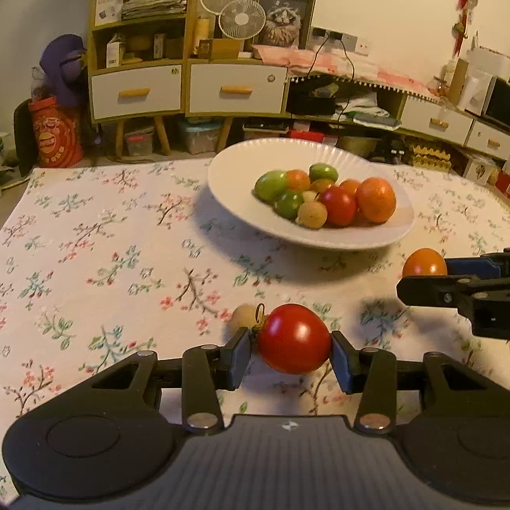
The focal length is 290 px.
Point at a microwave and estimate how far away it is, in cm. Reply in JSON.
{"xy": [489, 96], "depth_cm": 103.6}
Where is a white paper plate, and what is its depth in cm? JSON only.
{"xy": [235, 169], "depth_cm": 28.4}
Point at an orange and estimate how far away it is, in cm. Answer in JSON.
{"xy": [375, 195], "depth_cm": 24.7}
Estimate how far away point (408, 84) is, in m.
1.031
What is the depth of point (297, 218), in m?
0.257
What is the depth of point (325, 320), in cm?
21.0
